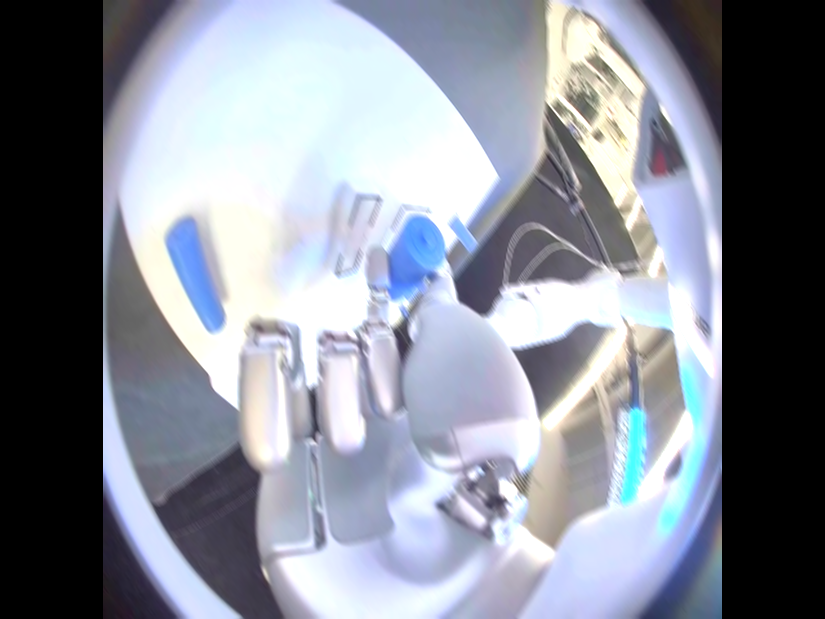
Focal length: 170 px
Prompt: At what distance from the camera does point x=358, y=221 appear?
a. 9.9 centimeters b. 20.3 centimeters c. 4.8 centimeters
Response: a. 9.9 centimeters

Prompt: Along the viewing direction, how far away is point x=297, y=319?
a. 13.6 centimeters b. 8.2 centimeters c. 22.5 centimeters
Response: a. 13.6 centimeters

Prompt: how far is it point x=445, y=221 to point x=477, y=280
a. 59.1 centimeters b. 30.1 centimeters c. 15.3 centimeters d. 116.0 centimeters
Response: a. 59.1 centimeters

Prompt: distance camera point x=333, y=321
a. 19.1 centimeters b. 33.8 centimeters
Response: a. 19.1 centimeters

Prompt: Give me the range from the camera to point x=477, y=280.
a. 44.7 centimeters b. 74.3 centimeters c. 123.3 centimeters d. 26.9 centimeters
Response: b. 74.3 centimeters

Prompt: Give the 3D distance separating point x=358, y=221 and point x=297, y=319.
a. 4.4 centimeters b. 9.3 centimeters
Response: b. 9.3 centimeters

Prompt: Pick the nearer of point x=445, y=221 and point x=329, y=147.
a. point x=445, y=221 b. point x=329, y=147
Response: b. point x=329, y=147

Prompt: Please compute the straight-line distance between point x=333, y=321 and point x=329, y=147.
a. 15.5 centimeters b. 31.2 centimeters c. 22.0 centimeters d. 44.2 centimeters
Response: a. 15.5 centimeters

